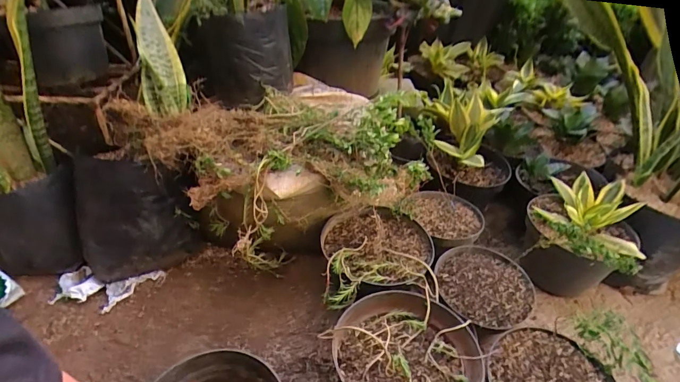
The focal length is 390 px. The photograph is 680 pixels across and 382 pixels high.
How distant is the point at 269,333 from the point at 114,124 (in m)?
0.422

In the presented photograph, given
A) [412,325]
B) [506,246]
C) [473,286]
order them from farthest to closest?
1. [506,246]
2. [473,286]
3. [412,325]

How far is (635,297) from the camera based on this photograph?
2.348 ft

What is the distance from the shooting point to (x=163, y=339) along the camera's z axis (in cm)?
61.5

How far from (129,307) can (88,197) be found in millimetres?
194

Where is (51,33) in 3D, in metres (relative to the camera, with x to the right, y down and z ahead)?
(-0.481, -0.263, 0.648)

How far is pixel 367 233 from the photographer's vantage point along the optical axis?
641 millimetres

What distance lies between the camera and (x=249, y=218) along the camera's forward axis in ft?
2.022

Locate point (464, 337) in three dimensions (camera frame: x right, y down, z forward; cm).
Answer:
(16.6, 19.6, 51.8)

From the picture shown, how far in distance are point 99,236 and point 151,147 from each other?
0.596 ft

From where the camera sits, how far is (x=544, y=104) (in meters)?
1.008

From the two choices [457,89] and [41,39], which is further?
[457,89]

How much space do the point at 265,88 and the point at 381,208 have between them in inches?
11.45

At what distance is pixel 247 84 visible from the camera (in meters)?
0.710

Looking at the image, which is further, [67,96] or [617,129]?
[617,129]

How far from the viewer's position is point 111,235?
635 mm

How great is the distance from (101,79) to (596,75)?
117.4 centimetres

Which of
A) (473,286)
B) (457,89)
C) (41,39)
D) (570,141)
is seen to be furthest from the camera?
(457,89)

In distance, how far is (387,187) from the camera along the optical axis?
60.1 centimetres

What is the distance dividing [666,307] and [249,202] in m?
0.756

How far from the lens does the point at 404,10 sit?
0.687 m

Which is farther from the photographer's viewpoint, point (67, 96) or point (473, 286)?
point (67, 96)

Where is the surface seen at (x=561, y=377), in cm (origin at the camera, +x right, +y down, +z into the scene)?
(27.1, 22.9, 47.5)
